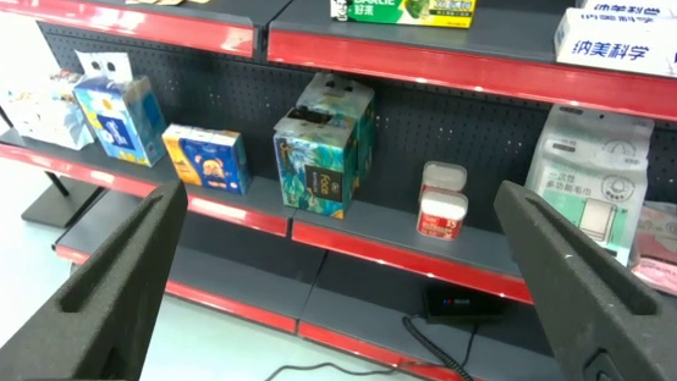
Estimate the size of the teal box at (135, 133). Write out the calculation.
Physical size ≈ 19.8 cm
Endpoints: (107, 79), (152, 165)
Size in the image = √((152 - 107)² + (165 - 79)²) = 97 px
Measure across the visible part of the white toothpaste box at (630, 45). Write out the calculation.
Physical size ≈ 5.6 cm
Endpoints: (628, 71), (634, 16)
Size in the image = √((634 - 628)² + (71 - 16)²) = 55 px
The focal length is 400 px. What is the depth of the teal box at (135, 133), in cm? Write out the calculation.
Distance = focal length · physical size / size in the image = 400 · 19.8 / 97 = 81.6 cm
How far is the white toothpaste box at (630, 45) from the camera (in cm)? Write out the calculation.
Distance = focal length · physical size / size in the image = 400 · 5.6 / 55 = 40.7 cm
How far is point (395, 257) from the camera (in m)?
0.768
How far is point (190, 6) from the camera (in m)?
0.579
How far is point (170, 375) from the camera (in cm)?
113.4
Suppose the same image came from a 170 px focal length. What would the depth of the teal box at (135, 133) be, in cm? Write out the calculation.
Distance = focal length · physical size / size in the image = 170 · 19.8 / 97 = 34.7 cm
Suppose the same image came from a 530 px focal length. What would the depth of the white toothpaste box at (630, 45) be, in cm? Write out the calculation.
Distance = focal length · physical size / size in the image = 530 · 5.6 / 55 = 54.0 cm
